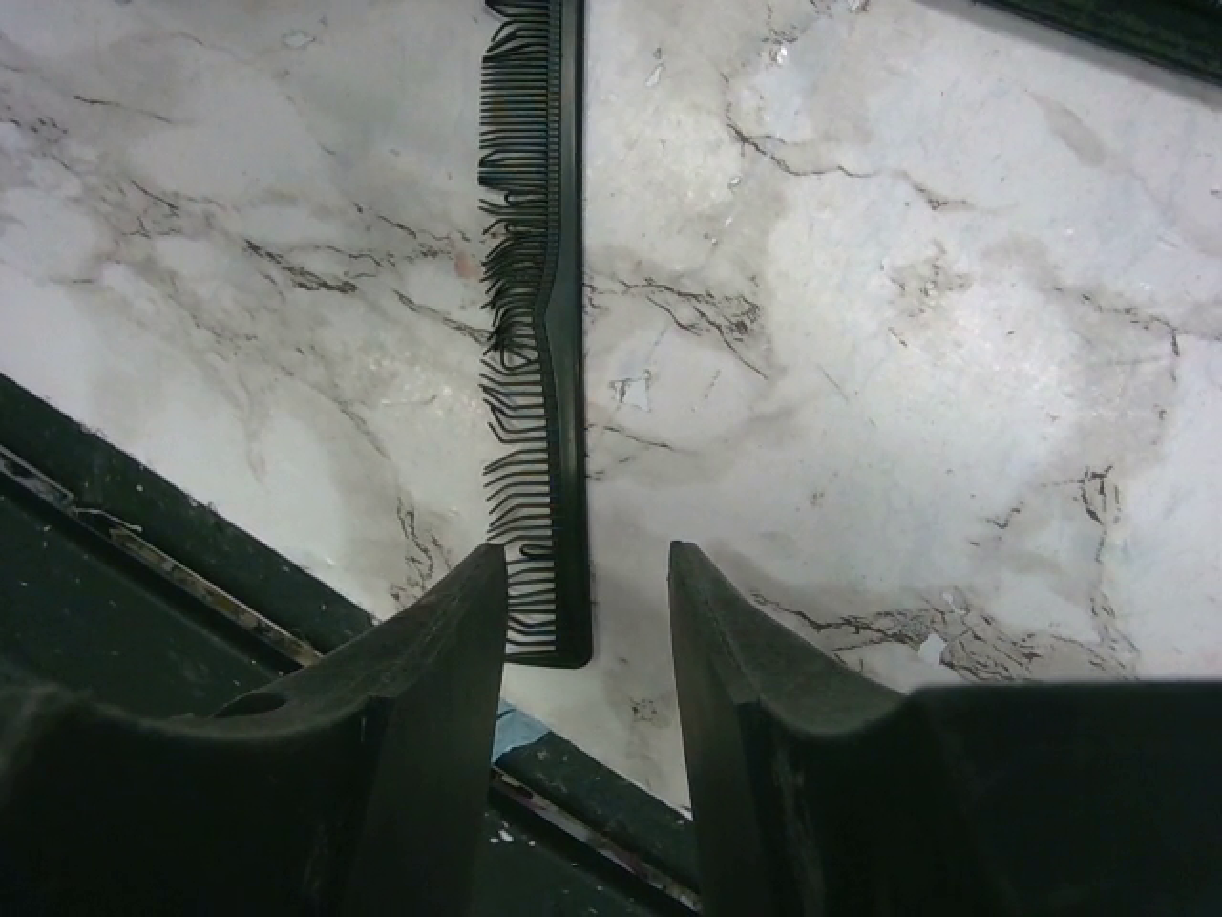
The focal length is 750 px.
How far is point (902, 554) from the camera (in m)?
0.175
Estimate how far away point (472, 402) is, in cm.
18.2
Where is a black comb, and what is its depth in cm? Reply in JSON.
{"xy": [531, 62], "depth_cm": 16.7}
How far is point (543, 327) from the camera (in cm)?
17.7
